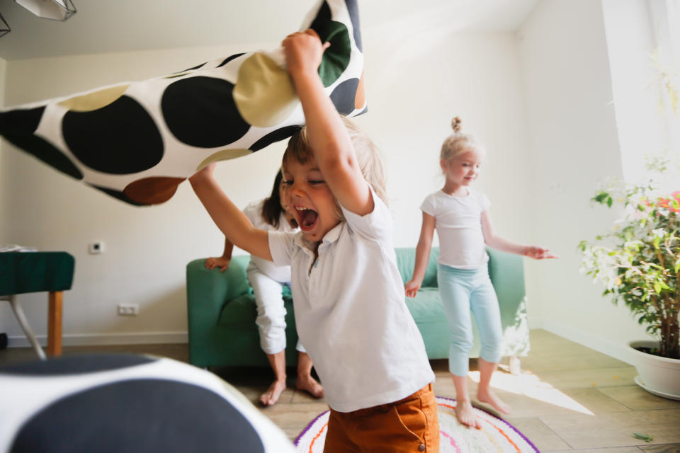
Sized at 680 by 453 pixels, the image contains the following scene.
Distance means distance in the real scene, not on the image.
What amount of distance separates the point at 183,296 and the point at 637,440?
2992 mm

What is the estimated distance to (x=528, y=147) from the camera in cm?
311

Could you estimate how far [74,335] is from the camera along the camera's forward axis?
3057mm

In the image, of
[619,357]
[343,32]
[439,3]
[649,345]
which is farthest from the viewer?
[439,3]

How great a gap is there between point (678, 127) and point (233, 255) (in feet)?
9.54

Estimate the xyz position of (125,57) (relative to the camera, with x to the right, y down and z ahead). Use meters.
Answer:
(-1.94, -1.53, 3.23)

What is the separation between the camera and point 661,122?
82.7 inches

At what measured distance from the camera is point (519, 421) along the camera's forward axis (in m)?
1.47

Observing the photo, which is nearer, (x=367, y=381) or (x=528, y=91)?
(x=367, y=381)

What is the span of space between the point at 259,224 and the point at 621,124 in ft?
7.29

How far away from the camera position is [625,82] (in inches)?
85.4

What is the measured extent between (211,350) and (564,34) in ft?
10.4

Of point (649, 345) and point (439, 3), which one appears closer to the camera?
point (649, 345)

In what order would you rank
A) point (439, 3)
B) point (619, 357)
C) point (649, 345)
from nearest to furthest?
point (649, 345), point (619, 357), point (439, 3)

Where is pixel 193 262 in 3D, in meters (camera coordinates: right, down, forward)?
(-0.84, 0.21, 2.06)

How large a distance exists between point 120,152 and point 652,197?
2.29m

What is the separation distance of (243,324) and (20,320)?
41.9 inches

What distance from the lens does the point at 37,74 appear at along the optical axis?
3242 millimetres

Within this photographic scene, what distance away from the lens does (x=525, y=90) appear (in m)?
3.14

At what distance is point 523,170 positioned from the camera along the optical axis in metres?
3.09

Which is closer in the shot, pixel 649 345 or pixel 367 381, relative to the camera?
pixel 367 381

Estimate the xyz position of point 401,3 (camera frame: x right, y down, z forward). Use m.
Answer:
(0.47, -1.72, 2.76)

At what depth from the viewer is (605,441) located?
131 cm
